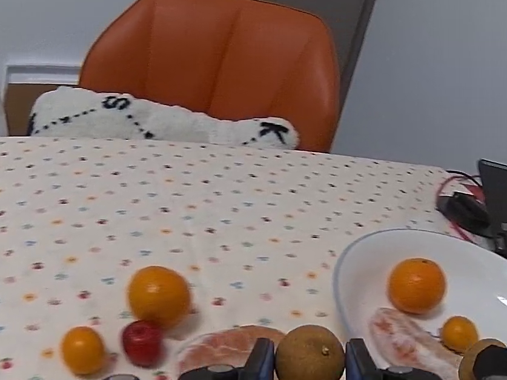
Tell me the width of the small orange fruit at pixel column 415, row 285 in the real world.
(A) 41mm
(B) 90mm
(A)
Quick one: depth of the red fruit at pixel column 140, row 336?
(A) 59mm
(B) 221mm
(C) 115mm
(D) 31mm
(B)
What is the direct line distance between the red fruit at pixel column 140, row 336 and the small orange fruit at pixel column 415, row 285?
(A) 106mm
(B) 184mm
(B)
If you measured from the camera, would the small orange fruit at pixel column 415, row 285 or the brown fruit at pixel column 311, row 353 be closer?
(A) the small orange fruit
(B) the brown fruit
(B)
